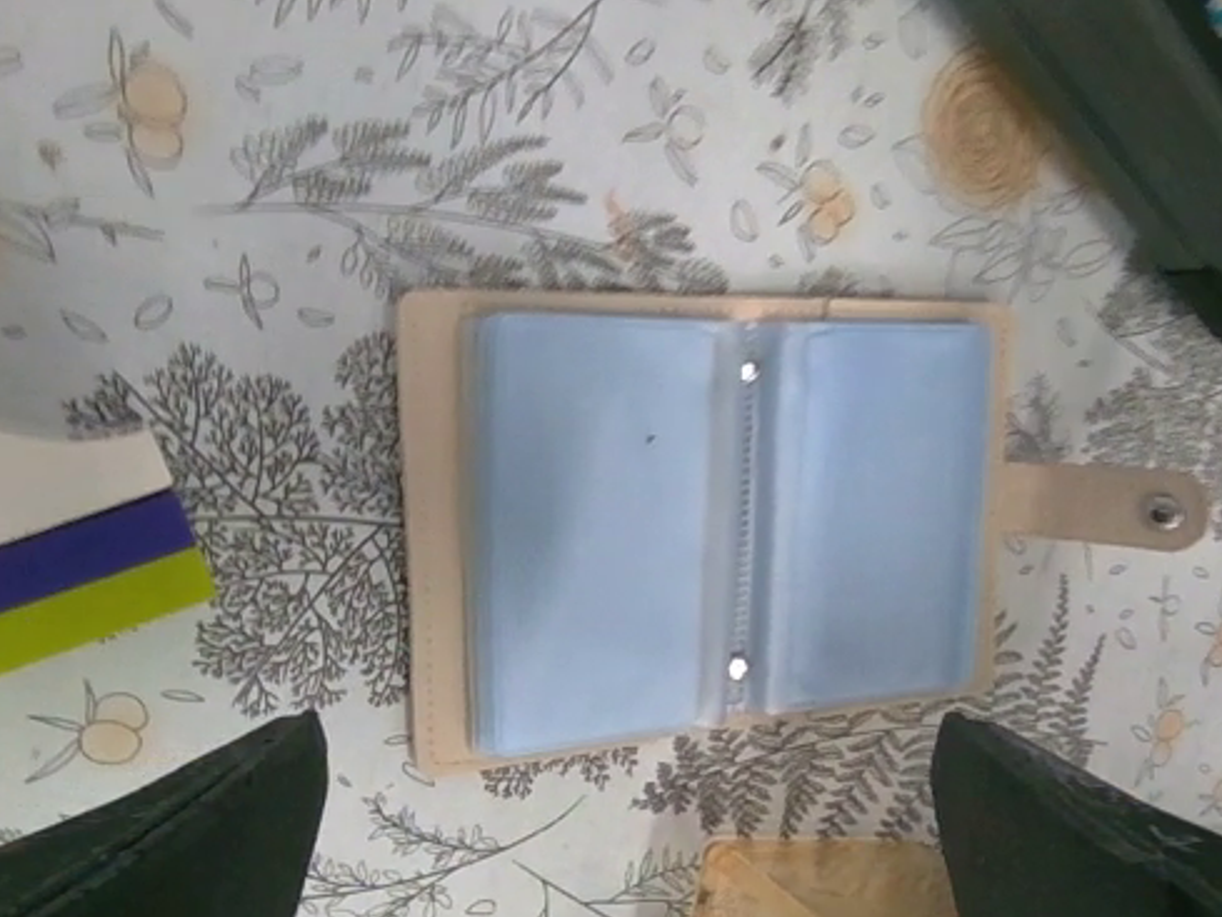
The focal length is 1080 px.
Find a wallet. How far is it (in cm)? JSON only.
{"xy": [713, 495], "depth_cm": 24.5}
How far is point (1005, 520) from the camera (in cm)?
29.3
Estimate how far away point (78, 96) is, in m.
0.18
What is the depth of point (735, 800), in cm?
28.1
